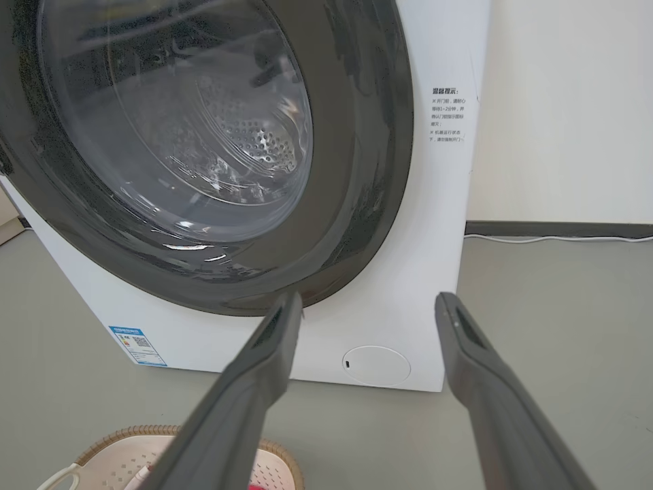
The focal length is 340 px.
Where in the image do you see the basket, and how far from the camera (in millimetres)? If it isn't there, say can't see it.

<124, 459>, 426 millimeters

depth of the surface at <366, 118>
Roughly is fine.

The surface at <366, 118> appears at a camera distance of 293 millimeters.

